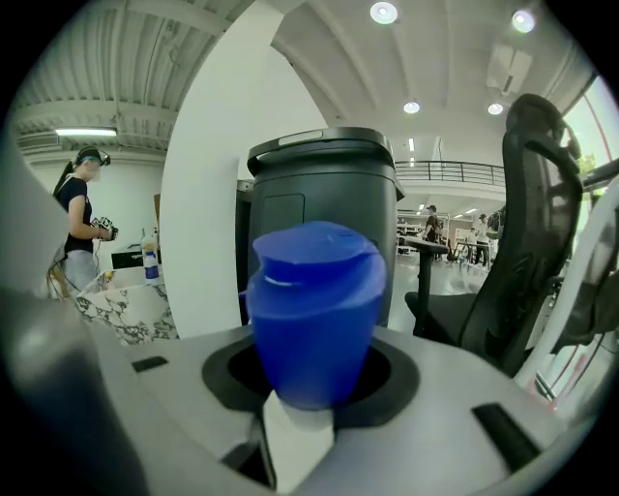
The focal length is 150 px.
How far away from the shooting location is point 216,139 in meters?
0.37

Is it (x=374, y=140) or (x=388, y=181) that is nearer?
(x=374, y=140)

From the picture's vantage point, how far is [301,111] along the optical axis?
188.0cm

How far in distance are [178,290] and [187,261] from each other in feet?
0.31

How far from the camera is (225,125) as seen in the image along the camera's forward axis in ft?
1.24

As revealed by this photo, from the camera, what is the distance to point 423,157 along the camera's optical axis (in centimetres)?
432.1

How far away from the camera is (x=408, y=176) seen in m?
4.63

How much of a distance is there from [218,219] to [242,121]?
0.39m

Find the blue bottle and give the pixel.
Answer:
(315, 310)

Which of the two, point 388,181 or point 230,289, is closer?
point 388,181

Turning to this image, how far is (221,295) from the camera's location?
1.537 ft

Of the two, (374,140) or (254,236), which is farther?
(254,236)

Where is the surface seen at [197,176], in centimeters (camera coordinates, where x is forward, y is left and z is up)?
(35.4, 34.7, 21.6)

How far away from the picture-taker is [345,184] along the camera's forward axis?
1.268 ft

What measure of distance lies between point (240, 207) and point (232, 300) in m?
0.47

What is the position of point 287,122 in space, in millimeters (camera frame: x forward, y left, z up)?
(1705, 344, 1789)

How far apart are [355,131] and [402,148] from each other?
6482mm

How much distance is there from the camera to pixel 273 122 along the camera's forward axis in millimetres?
1522
